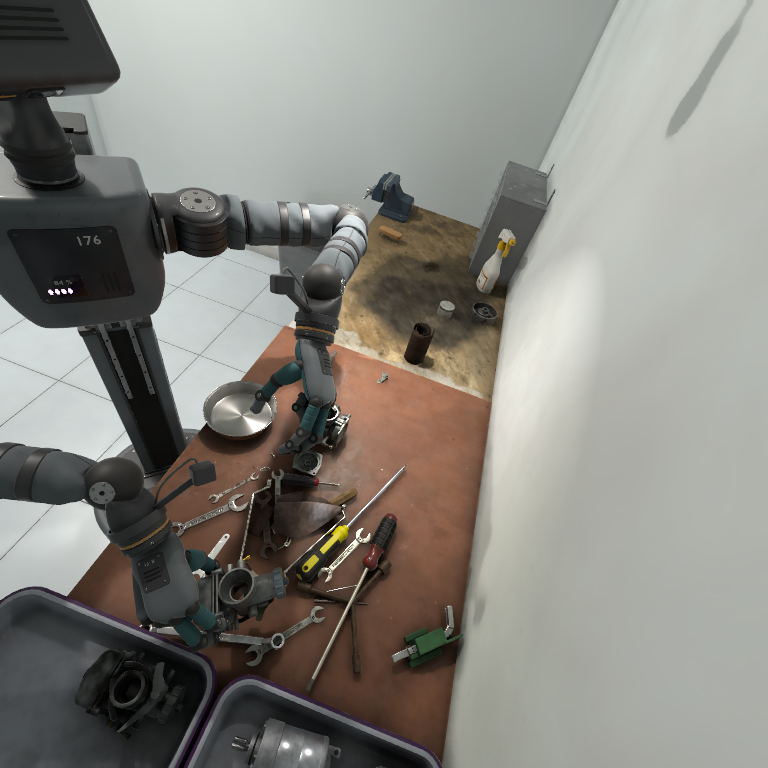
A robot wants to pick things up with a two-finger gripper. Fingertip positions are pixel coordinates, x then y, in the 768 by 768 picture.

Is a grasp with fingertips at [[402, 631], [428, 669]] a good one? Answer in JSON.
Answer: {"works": true}

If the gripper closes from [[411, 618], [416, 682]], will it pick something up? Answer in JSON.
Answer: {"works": true}

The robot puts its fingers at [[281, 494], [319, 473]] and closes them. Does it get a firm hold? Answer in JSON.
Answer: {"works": false, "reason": "slips"}

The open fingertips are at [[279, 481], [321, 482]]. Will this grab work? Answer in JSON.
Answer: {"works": true}

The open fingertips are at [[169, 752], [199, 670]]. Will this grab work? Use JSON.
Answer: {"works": false, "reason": "slips"}

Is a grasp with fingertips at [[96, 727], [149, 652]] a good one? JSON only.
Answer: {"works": true}

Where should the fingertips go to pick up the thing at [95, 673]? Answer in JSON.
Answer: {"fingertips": [[108, 729], [154, 656]]}

